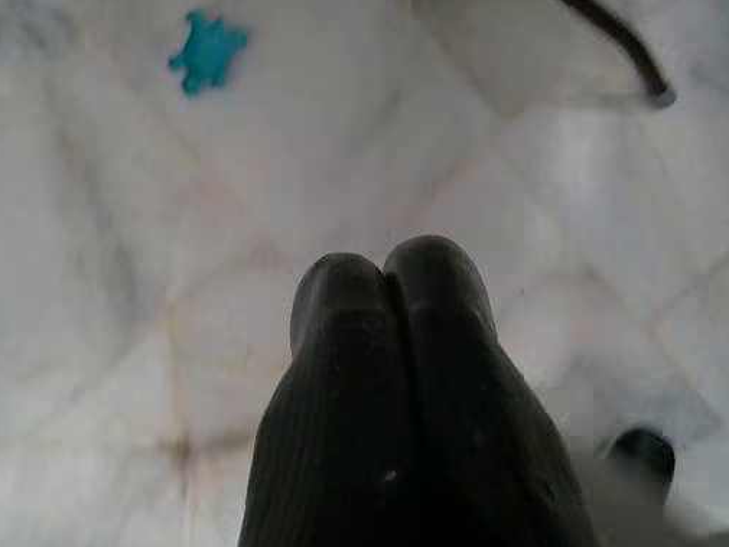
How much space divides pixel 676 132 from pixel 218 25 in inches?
20.84

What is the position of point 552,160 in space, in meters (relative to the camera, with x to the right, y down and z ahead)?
(0.210, -0.127, 0.660)

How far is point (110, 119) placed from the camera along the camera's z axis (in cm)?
63.7

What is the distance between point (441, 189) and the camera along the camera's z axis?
652mm

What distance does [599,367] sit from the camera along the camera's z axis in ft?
2.147

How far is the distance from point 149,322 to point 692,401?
602 mm

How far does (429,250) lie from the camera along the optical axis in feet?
0.295

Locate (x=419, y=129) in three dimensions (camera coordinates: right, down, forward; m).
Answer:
(0.061, -0.162, 0.653)

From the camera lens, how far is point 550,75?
662mm

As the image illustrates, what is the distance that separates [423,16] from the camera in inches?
25.91

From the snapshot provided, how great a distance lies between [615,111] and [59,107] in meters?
0.628

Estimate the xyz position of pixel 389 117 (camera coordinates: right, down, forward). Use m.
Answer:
(0.027, -0.175, 0.651)

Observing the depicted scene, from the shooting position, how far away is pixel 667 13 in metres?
0.673

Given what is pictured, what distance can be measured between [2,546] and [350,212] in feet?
1.710

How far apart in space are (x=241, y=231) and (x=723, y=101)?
0.568m

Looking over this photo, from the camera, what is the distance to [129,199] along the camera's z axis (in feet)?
2.085

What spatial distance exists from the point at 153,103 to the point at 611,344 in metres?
0.574

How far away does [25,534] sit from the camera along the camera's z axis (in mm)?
627
